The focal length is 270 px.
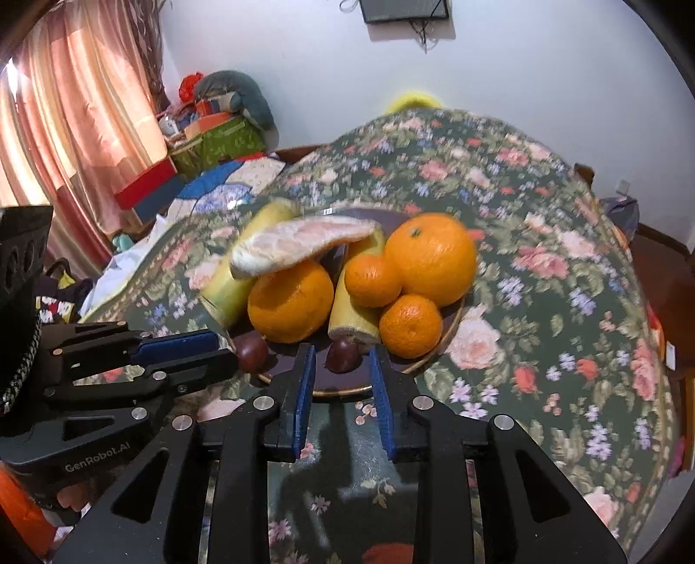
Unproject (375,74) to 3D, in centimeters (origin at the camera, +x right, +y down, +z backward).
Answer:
(18.0, -106.1, -102.1)

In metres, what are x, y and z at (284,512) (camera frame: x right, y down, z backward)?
(-0.031, 0.124, -0.107)

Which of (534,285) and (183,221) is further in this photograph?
(183,221)

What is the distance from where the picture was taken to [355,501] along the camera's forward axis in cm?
10.9

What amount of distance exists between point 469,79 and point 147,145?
182.7 cm

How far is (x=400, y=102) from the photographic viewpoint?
3.549 ft

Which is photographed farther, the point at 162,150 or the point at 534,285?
the point at 162,150

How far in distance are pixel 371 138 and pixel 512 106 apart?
1.002 metres

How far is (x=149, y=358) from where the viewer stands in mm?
122

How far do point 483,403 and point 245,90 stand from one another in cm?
172.2

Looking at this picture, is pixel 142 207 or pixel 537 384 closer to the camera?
pixel 537 384

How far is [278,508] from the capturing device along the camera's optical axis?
0.359 feet

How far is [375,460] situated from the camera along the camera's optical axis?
0.124 meters

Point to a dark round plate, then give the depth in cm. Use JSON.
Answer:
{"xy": [343, 382], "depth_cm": 15.5}

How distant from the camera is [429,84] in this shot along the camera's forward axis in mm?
963

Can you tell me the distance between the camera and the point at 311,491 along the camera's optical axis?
4.57 inches

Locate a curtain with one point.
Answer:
(65, 109)

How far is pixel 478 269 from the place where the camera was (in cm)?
20.1

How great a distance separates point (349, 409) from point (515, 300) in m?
0.145
